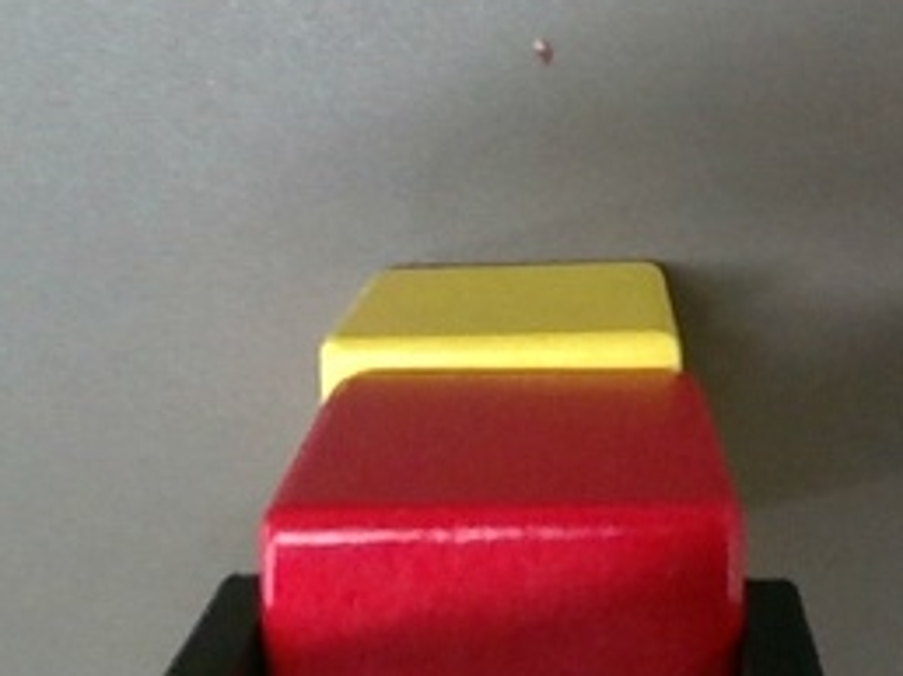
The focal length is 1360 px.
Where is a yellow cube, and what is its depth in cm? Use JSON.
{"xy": [502, 320], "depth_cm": 20.1}
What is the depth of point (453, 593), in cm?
14.0
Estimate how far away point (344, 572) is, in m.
0.139
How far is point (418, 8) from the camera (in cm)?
22.8
